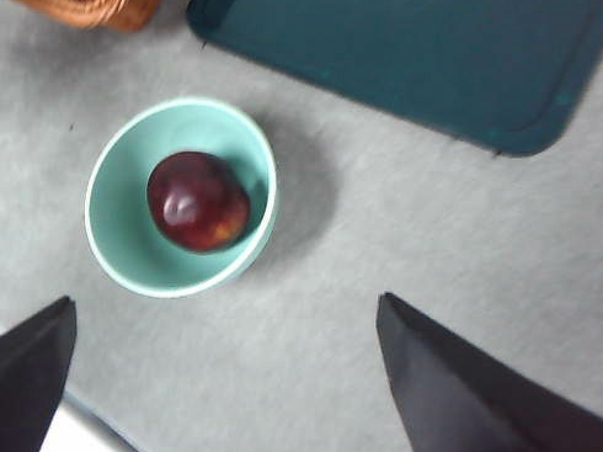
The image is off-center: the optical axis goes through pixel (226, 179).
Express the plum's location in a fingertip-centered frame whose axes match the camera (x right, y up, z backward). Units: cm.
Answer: (-1.7, 1.7, -19.0)
